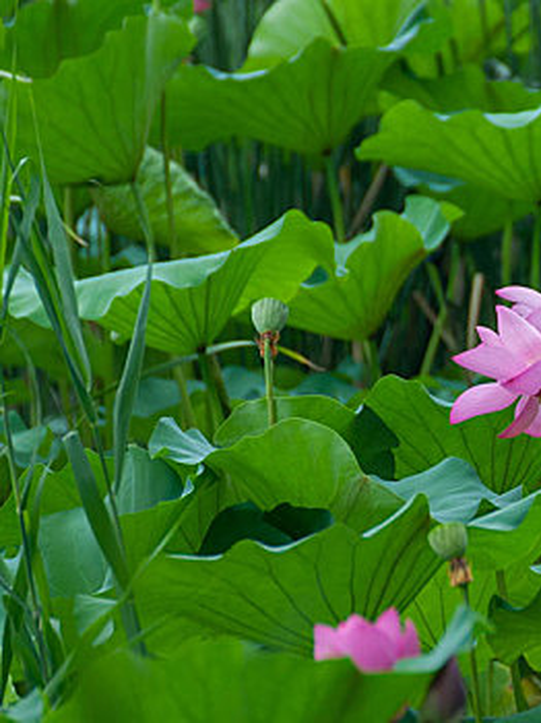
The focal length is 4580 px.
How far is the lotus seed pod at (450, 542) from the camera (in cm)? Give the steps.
Edges: (428, 542), (468, 542)
Actual size ≈ 4.9 cm
Size in the image = 468 − 428 = 40 px
Distance from the camera = focal length × actual size ÷ size in the image = 4580 × 4.9 ÷ 40 = 561.0 cm
